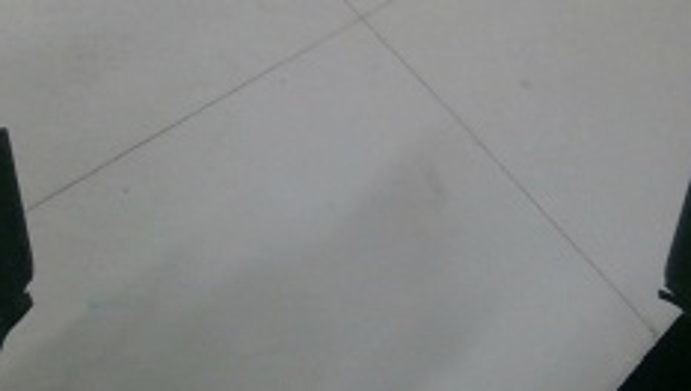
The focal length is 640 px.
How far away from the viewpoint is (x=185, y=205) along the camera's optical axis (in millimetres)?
133

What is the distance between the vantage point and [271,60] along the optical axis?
15.6cm

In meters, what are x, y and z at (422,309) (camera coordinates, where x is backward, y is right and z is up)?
(-0.138, 0.016, -0.024)

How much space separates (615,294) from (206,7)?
12.0 centimetres

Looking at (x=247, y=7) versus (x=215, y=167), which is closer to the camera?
(x=215, y=167)

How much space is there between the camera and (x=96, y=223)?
0.415 feet

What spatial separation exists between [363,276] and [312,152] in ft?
0.10

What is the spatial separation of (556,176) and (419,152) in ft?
0.12

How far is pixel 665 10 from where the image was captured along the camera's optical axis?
0.666 feet

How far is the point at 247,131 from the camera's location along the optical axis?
14.6 centimetres

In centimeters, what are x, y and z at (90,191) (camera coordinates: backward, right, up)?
(-12.9, -5.3, 0.1)

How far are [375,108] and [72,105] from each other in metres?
0.07

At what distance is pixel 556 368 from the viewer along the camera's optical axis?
0.14 meters

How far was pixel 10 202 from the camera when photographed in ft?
0.26

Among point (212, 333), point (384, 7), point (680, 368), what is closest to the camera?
point (212, 333)

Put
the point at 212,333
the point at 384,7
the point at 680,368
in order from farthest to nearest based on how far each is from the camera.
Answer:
1. the point at 384,7
2. the point at 680,368
3. the point at 212,333

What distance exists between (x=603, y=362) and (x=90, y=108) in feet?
0.41

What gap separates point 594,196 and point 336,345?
79 millimetres

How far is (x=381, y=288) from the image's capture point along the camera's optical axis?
0.450 feet

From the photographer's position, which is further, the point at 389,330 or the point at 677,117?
the point at 677,117

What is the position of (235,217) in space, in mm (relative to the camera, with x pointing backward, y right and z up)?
(-135, -23, -5)

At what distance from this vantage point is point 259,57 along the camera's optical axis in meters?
0.16

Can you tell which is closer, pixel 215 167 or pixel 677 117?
pixel 215 167
